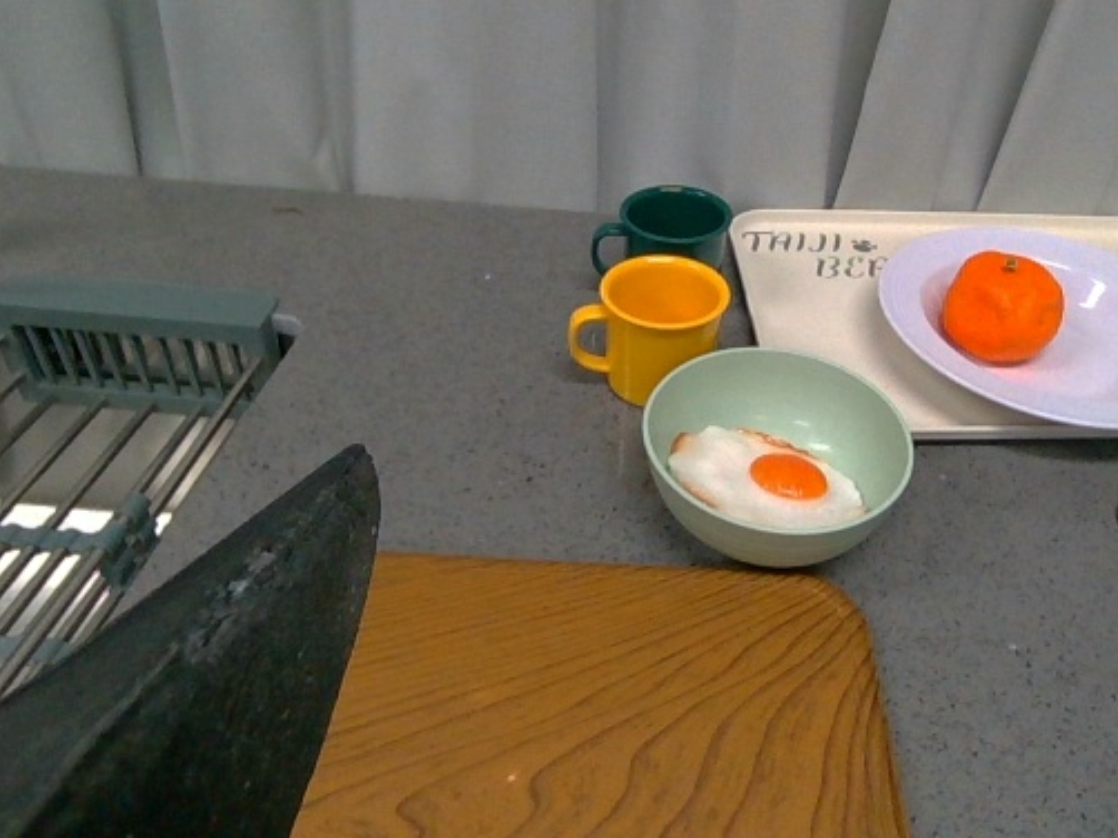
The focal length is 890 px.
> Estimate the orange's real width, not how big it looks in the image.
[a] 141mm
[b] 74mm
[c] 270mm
b
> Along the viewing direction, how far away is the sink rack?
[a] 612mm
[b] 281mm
a
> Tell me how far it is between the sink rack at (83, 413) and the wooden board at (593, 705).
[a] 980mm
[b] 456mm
b
